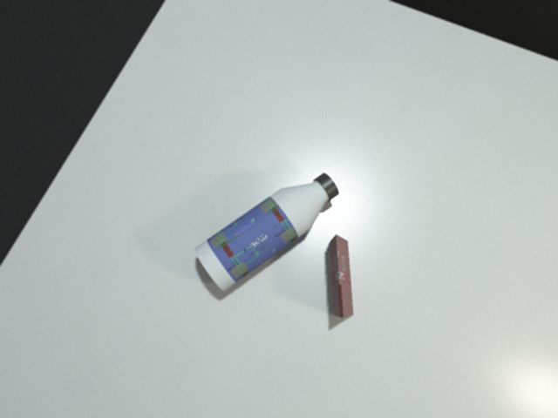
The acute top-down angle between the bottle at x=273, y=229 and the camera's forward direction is 55 deg.
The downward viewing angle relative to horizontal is 76 deg.
